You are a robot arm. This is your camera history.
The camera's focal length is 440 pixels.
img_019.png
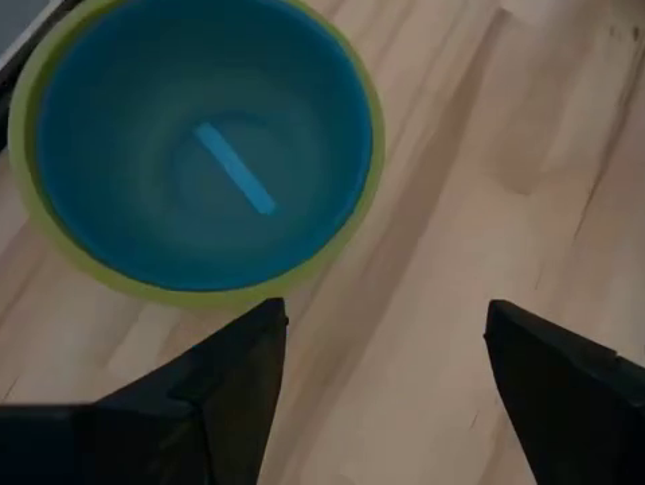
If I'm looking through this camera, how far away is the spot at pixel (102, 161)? about 259 millimetres
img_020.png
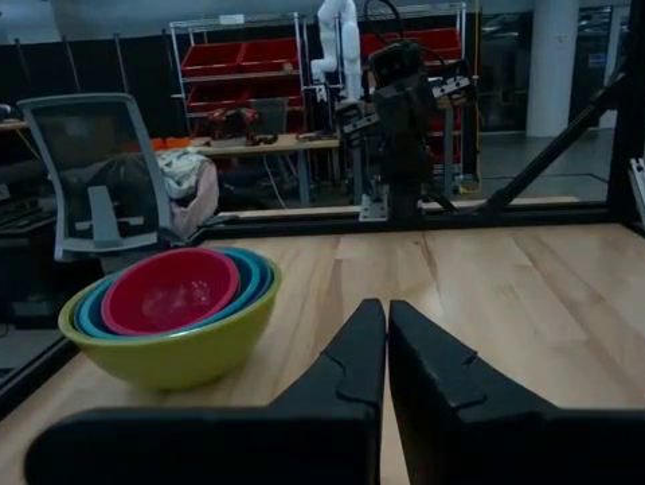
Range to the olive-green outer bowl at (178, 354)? about 337 millimetres
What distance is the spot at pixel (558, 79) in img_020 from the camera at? about 4487 millimetres
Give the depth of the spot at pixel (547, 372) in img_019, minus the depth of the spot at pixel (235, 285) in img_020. -317 millimetres
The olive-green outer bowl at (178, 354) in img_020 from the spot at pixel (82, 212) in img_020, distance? about 1908 millimetres
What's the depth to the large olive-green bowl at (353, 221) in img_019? about 238 millimetres
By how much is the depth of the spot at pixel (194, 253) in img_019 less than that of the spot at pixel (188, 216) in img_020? 1735 millimetres
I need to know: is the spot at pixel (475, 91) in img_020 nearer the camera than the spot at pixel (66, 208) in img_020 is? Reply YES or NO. YES
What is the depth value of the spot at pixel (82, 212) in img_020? about 1984 millimetres
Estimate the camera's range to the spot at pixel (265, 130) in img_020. about 3103 millimetres
